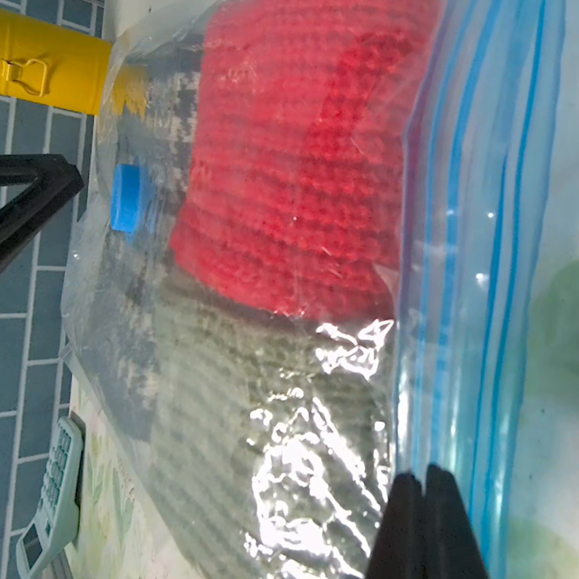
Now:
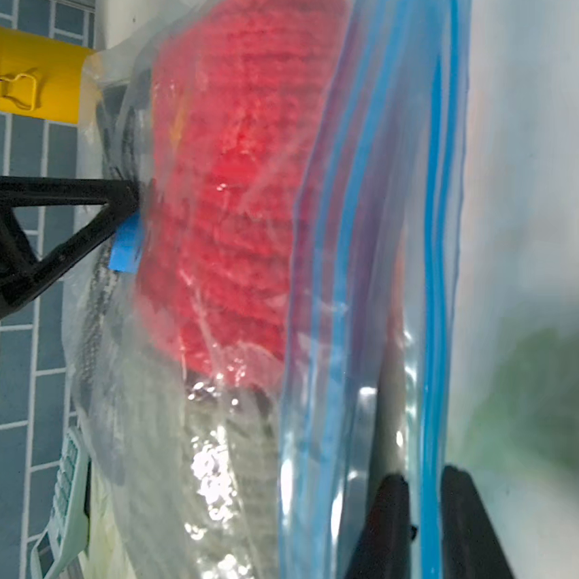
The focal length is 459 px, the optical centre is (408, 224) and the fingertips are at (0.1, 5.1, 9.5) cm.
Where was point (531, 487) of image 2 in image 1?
[566, 404]
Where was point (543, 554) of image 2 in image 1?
[578, 463]
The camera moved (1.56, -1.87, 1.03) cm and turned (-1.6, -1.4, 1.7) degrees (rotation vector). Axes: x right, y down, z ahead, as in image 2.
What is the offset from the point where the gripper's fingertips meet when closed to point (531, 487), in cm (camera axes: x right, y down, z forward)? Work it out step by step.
In image 1: (566, 404)
Lens distortion: small
With the camera's turn undone = (566, 404) rotated by (1.6, 1.4, -1.7) degrees = (582, 386)
Parallax in y = 386 - 487 = -101 px
Pixels from centre = 386 - 224 = 162 px
Depth = (focal length * move down - pixels from centre * move ahead) / parallax = (459 * (-1.87) - 162 * 1.03) / (-101) = (-858.33 - 166.86) / (-101) = -1025.19 / (-101) = 10.2 cm
Right of the camera ~ 2.7 cm
Down from the camera ~ 5.5 cm
Offset = (right, down, depth) - fingertips = (2.7, 5.5, 10.2) - (0.1, 5.1, 9.5) = (2.6, 0.4, 0.7) cm
Is that point where the fingertips would close? maybe
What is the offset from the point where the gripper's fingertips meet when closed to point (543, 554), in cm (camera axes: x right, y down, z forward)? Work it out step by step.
In image 1: (578, 463)
Lens distortion: small
With the camera's turn undone = (578, 463) rotated by (1.6, 1.4, -1.7) degrees = (595, 444)
Parallax in y = 444 - 554 = -110 px
Pixels from centre = 444 - 224 = 220 px
Depth = (focal length * move down - pixels from centre * move ahead) / parallax = (459 * (-1.87) - 220 * 1.03) / (-110) = (-858.33 - 226.6) / (-110) = -1084.93 / (-110) = 9.9 cm
Right of the camera ~ 2.9 cm
Down from the camera ~ 6.7 cm
Offset = (right, down, depth) - fingertips = (2.9, 6.7, 9.9) - (0.1, 5.1, 9.5) = (2.8, 1.6, 0.4) cm
Is that point where the fingertips would close? maybe
